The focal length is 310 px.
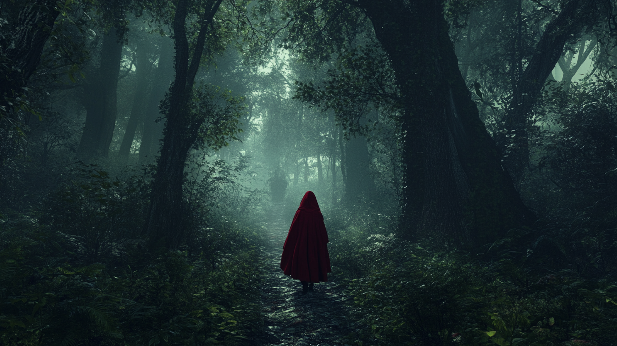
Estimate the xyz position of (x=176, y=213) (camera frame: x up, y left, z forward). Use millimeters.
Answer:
(-1116, 3691, 8750)

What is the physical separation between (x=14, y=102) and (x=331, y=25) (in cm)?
1149

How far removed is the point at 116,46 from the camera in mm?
19359

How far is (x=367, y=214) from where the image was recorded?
59.2 ft

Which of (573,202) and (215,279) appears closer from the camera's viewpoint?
(215,279)

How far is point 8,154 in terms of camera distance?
9.69 m

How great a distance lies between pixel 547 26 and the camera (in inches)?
407

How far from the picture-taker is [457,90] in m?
9.27

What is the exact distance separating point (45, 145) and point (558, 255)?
19.5 m

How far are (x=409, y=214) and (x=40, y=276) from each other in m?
9.06

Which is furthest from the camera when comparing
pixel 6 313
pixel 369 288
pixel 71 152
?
pixel 71 152

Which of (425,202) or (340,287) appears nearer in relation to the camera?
(340,287)

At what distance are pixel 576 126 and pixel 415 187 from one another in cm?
448

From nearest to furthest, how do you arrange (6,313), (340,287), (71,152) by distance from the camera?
(6,313)
(340,287)
(71,152)

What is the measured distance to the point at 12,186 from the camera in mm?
10789

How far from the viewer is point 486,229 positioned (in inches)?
307

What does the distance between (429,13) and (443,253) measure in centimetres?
686

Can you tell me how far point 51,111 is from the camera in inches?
595

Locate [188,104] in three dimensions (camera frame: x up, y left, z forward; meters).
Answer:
(2.03, 3.54, 9.30)

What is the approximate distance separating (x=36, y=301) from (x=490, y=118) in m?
15.4

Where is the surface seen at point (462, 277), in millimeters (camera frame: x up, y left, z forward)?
(-1768, -2604, 5293)

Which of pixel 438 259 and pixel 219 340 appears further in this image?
pixel 438 259

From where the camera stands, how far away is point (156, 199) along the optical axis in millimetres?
8484
